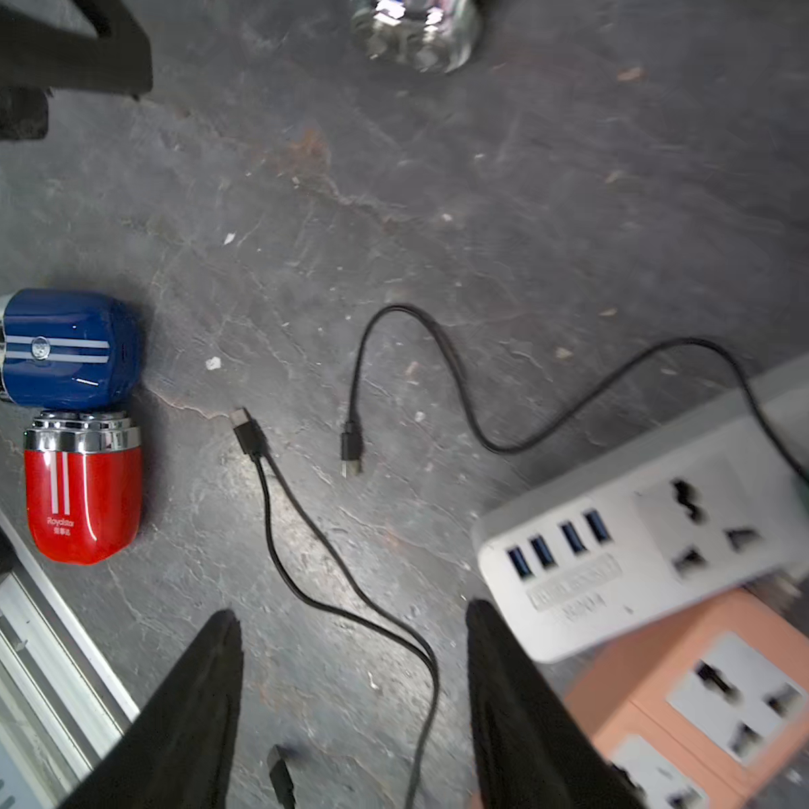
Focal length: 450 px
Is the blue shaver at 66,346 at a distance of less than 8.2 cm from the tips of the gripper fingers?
No.

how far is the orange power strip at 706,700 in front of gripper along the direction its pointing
Looks like 3.8 cm.

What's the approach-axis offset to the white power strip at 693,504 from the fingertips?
6.6 cm in the pointing direction.

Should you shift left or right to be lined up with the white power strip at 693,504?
From what I can see, right.

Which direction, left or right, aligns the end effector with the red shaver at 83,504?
left

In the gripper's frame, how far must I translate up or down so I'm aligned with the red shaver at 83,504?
In the gripper's frame, the vertical correction needed to align with the red shaver at 83,504 is 5.1 cm down.

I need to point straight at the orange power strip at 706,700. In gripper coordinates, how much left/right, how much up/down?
To line the gripper up with the orange power strip at 706,700 in its own frame, it should move 12.9 cm right and 7.8 cm down.

